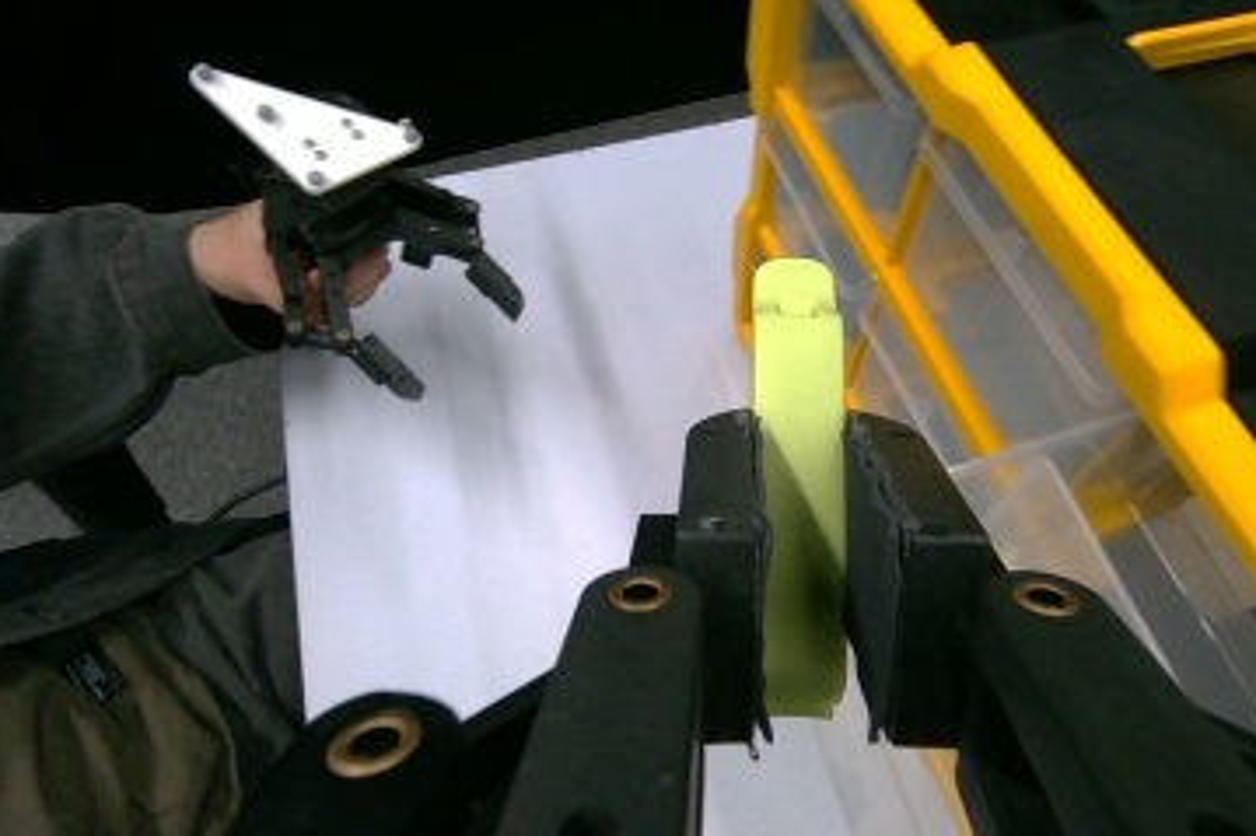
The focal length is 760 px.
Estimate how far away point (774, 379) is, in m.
0.090
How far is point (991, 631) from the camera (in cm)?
6.4
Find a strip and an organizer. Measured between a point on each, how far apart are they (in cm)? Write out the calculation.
Strip: at (795, 470), depth ≈ 8.8 cm
Organizer: at (1177, 330), depth ≈ 18.4 cm
Difference in the image plane ≈ 10.6 cm
Depth difference = 18.4 − 8.8 = 9.6 cm
Straight-line distance = √(difference in the image plane² + depth difference²) = √(10.6² + 9.6²) = 14.3 cm
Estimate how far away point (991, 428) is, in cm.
28.4
